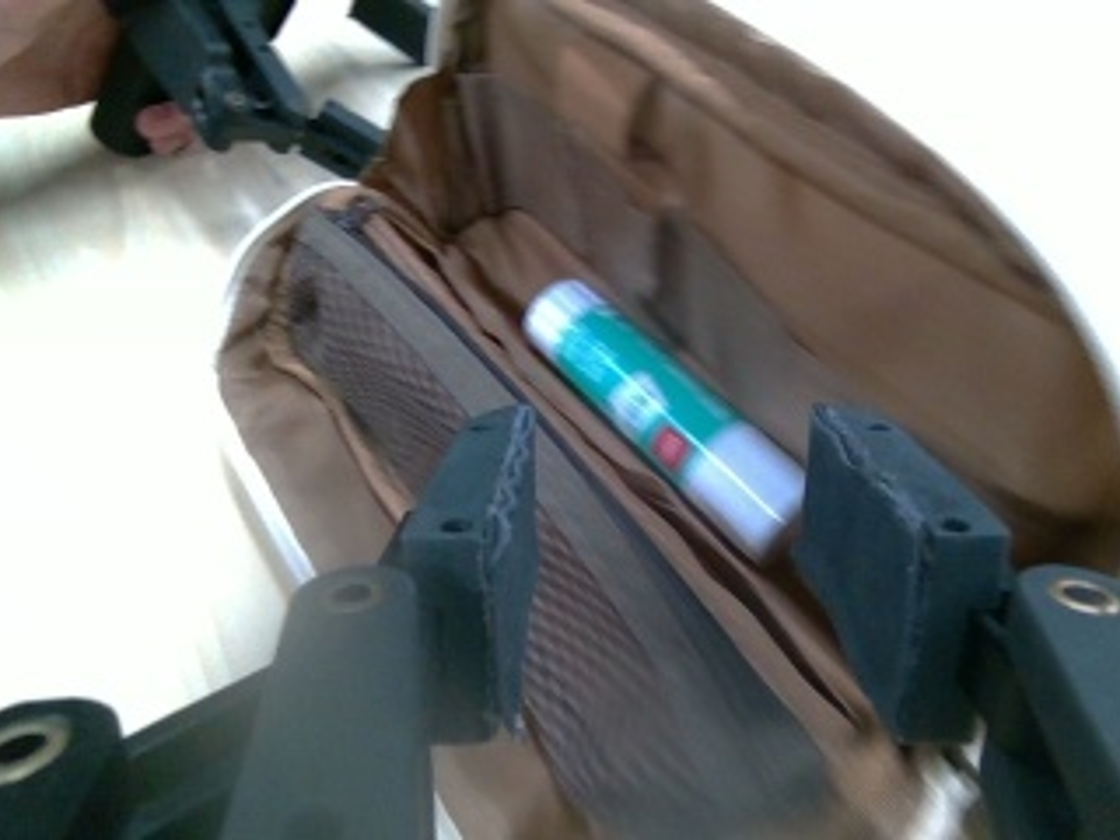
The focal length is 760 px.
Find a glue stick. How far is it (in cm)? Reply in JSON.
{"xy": [715, 456], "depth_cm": 18.1}
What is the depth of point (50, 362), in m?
0.26
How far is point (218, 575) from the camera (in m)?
0.21
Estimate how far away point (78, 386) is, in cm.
25.5
